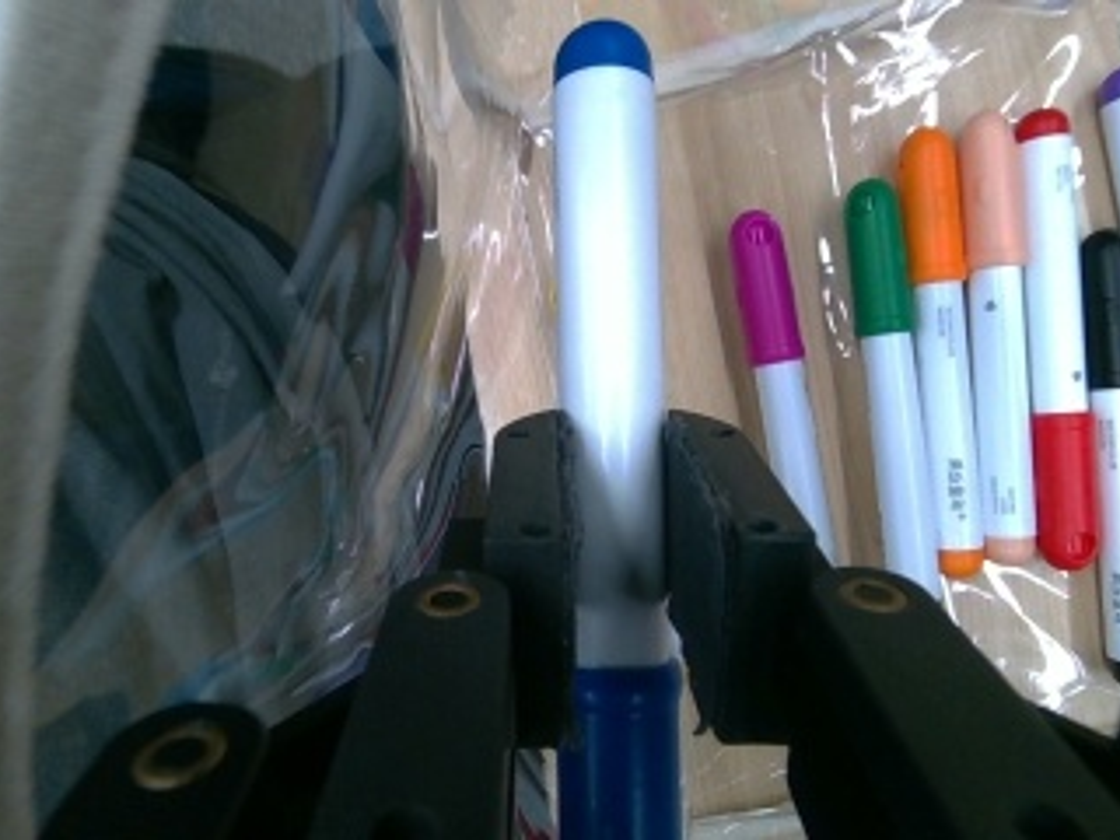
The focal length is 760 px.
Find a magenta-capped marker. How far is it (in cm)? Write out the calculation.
Pixel: (757, 250)
Opposite edges: (752, 210), (777, 362)
Apparent size = sqrt((777 - 752)^2 + (362 - 210)^2) = 154 px
Physical size: about 4.6 cm
Depth = focal length * physical size / apparent size = 760 * 4.6 / 154 = 22.7 cm
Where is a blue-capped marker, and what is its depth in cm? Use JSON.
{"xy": [617, 757], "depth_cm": 10.4}
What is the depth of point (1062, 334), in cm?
22.0
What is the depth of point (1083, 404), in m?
0.220
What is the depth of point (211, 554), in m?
0.266
